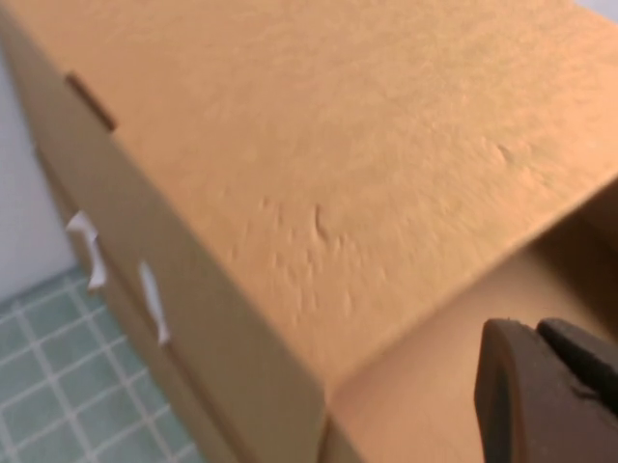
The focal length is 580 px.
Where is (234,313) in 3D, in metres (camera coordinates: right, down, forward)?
(-0.024, 0.026, 0.202)

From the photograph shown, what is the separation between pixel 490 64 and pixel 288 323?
0.175m

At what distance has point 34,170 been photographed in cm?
43.0

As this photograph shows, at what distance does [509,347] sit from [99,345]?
1.357ft

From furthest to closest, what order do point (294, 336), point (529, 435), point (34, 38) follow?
point (34, 38) > point (294, 336) > point (529, 435)

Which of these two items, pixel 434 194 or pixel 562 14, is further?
pixel 562 14

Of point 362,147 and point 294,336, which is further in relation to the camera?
point 362,147

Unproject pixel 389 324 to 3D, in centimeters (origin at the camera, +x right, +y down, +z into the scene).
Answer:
(2.7, 2.6, 17.9)

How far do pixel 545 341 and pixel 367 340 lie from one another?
2.98 inches

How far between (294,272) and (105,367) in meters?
0.312

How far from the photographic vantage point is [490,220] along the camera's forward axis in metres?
0.211

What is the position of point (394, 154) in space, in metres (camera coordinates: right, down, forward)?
(0.036, -0.034, 0.231)

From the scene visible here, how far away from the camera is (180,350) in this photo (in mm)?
310

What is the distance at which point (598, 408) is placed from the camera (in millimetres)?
84

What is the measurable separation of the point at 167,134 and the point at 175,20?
85 millimetres

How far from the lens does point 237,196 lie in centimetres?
21.2

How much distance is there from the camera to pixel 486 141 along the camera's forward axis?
24.0 cm

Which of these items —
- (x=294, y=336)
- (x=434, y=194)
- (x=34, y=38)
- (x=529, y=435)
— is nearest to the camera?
(x=529, y=435)

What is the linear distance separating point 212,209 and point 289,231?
0.029m

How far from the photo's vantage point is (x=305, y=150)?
0.753 feet

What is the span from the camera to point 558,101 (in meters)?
0.262

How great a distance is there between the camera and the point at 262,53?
0.273 metres

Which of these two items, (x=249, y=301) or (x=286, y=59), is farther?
(x=286, y=59)
